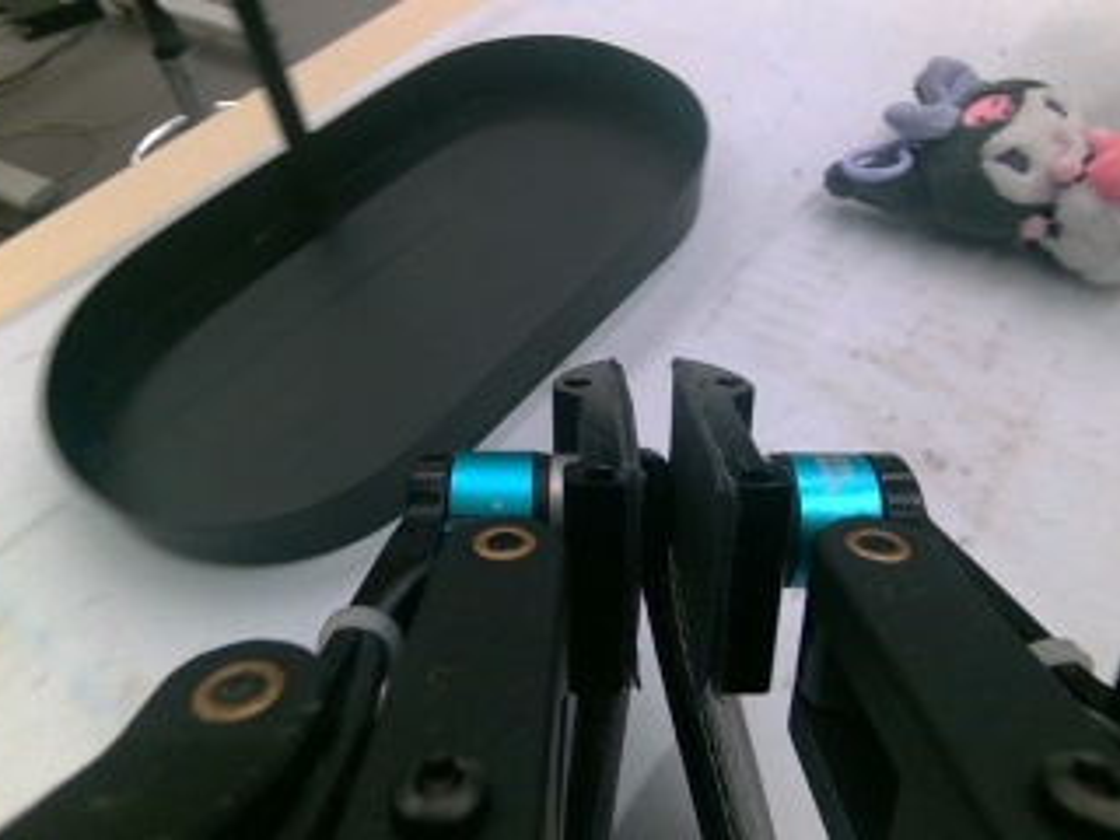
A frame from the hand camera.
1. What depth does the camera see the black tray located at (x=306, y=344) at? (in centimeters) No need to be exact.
The black tray located at (x=306, y=344) sits about 30 centimeters away.
